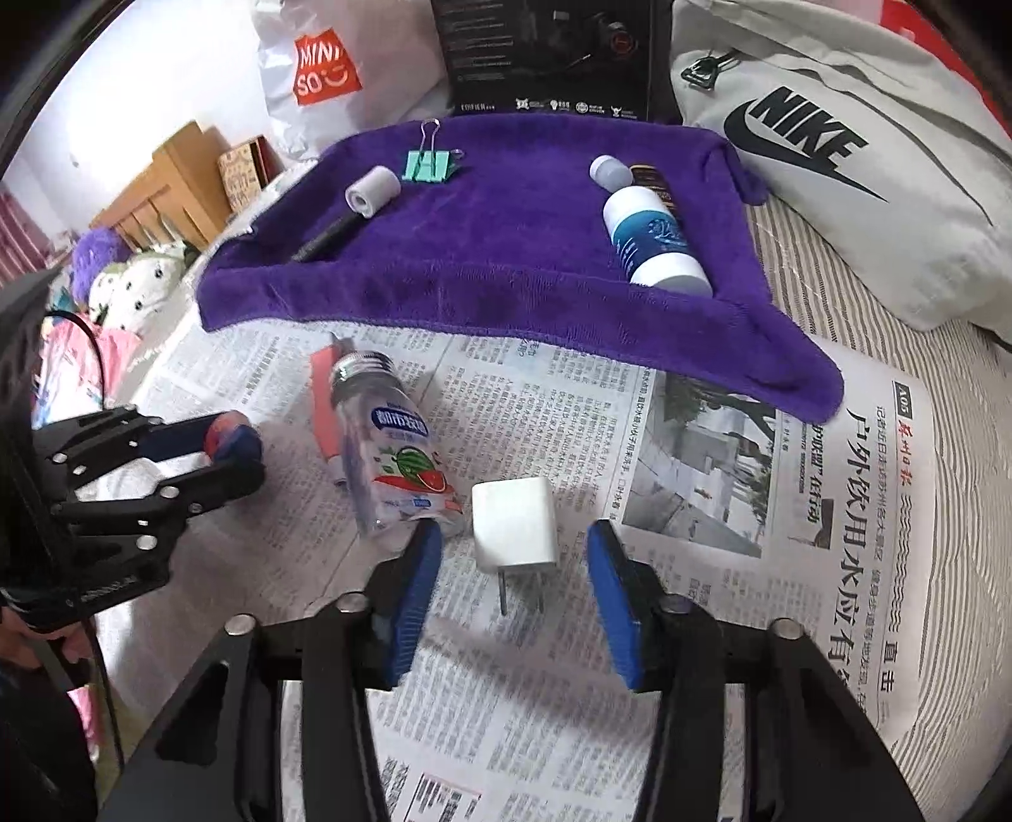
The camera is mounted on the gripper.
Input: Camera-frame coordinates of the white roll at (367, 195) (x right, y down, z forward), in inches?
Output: (-4.1, -6.6, 8.9)
